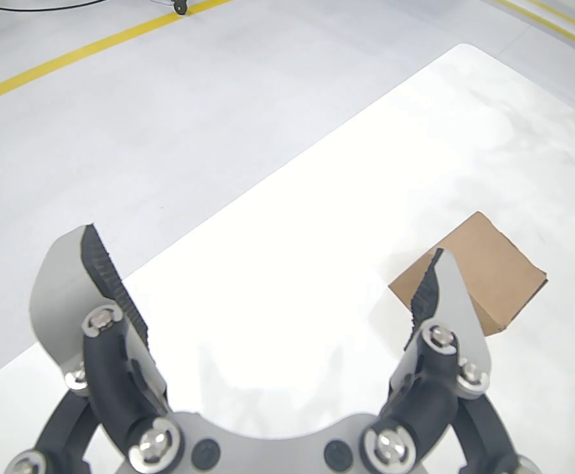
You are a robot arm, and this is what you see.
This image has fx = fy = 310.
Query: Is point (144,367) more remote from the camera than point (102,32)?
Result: no
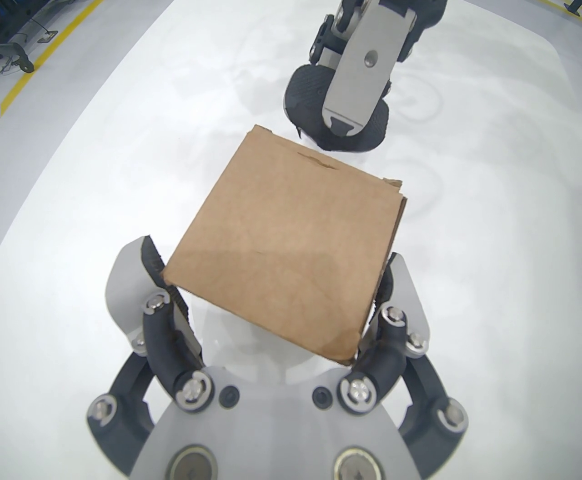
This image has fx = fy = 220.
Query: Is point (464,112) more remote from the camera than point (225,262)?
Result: yes
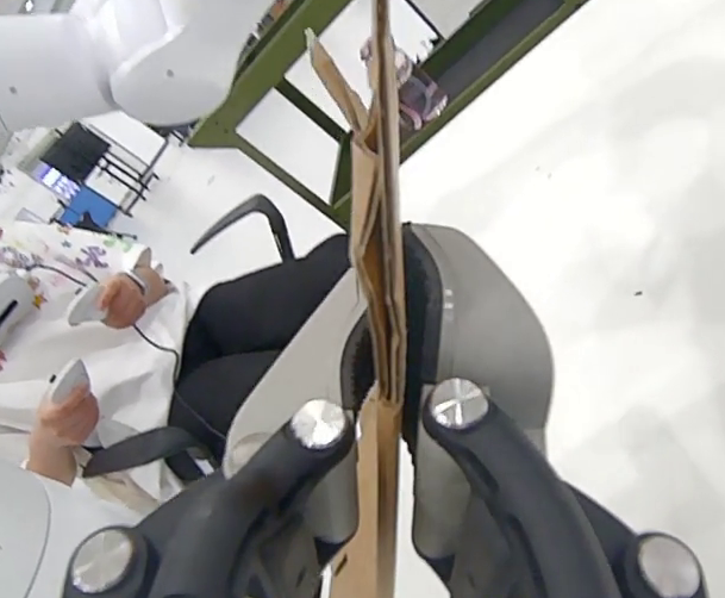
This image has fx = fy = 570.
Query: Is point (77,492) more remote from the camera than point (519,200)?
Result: yes
